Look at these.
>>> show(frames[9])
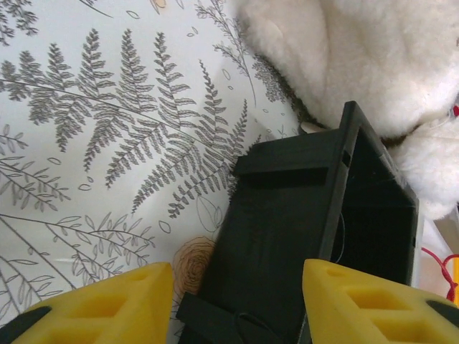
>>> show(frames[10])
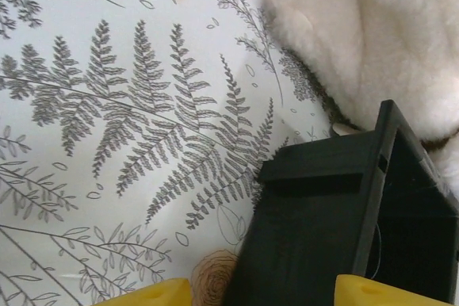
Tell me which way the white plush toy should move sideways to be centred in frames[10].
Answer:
left
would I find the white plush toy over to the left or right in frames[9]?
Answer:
right
